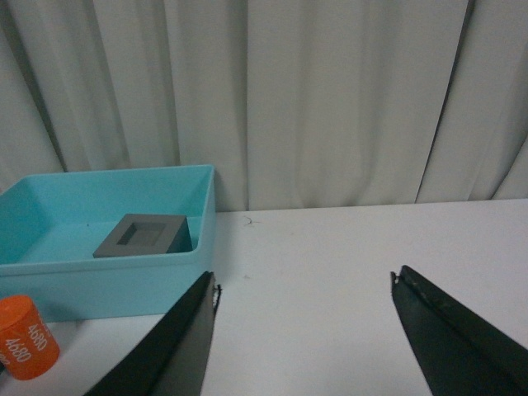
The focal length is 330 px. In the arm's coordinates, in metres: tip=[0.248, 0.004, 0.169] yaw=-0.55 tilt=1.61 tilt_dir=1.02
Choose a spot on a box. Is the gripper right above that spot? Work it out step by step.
Box: pixel (124, 280)
Where the gripper would land: below the image
Error right in the image ≈ -0.174 m
Error up in the image ≈ 0.210 m
Image right, in the arm's axes = (cos(yaw), sin(yaw)) = (cos(-0.55), sin(-0.55)) = (0.853, -0.523)
Image up, in the arm's axes = (-sin(yaw), cos(yaw)) = (0.523, 0.853)
Move = error right × image right + error up × image up = -0.174 × (0.853, -0.523) + 0.210 × (0.523, 0.853) = (-0.039, 0.270) m
New position = tip + move = (0.248, 0.004) + (-0.039, 0.270) = (0.209, 0.274) m
Distance to move = √((-0.039)² + 0.270²) = 0.273 m
Lined up (within 0.02 m)? 0.273 ≥ 0.02, so no
